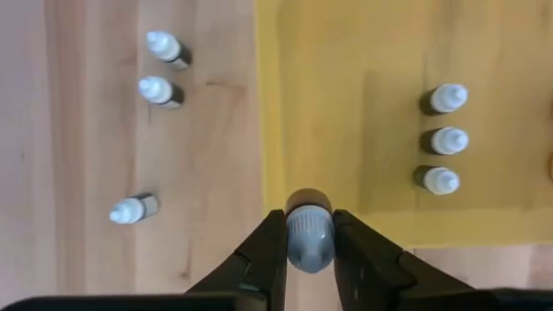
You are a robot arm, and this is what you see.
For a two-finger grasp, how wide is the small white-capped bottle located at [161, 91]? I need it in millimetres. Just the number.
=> 18
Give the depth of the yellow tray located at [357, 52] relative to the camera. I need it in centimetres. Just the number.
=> 24.4
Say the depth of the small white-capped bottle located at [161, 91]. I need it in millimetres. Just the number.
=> 219
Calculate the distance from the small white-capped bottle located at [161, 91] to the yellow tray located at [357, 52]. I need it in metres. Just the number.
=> 0.146
